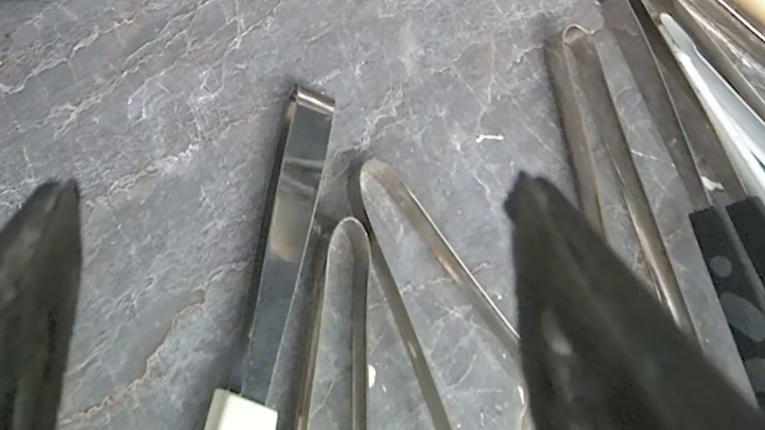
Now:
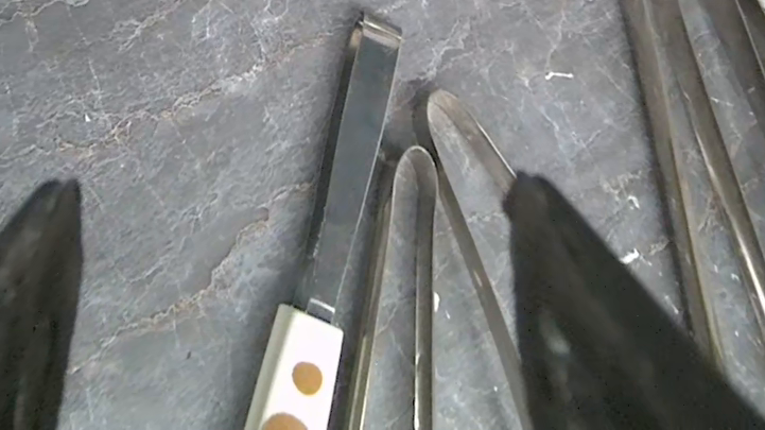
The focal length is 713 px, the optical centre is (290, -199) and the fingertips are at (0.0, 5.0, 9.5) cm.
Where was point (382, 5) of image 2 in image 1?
[316, 77]
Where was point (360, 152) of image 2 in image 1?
[295, 225]
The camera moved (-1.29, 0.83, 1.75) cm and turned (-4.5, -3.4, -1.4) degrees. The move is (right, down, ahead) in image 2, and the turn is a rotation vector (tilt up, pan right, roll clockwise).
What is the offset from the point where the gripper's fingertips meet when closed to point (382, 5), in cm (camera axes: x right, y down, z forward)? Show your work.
In image 1: (316, 77)
Lens distortion: small
With the camera's turn undone = (316, 77) rotated by (4.5, 3.4, 1.4) degrees = (351, 16)
Parallax in x = 351 - 382 = -31 px
Pixels from centre = 351 - 290 = 61 px
Depth = (focal length × move right - pixels from centre × move ahead) / parallax = (713 × (-1.29) - 61 × 1.75) / (-31) = (-919.77 - 106.75) / (-31) = -1026.52 / (-31) = 33.1 cm
Right of the camera ≈ 4.3 cm
Down from the camera ≈ 8.9 cm
Offset = (right, down, depth) - fingertips = (4.3, 8.9, 33.1) - (0.0, 5.0, 9.5) = (4.3, 3.9, 23.6) cm
Would closing now pinch that exact spot? no
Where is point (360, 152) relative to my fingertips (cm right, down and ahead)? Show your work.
In image 1: (295, 225)
Lens distortion: small
With the camera's turn undone = (295, 225) rotated by (4.5, 3.4, 1.4) degrees = (327, 154)
Parallax in x = 327 - 360 = -33 px
Pixels from centre = 327 - 290 = 37 px
Depth = (focal length × move right - pixels from centre × move ahead) / parallax = (713 × (-1.29) - 37 × 1.75) / (-33) = (-919.77 - 64.75) / (-33) = -984.52 / (-33) = 29.8 cm
Right of the camera ≈ 2.9 cm
Down from the camera ≈ 13.7 cm
Offset = (right, down, depth) - fingertips = (2.9, 13.7, 29.8) - (0.0, 5.0, 9.5) = (2.9, 8.7, 20.3) cm
Would closing now pinch that exact spot? no
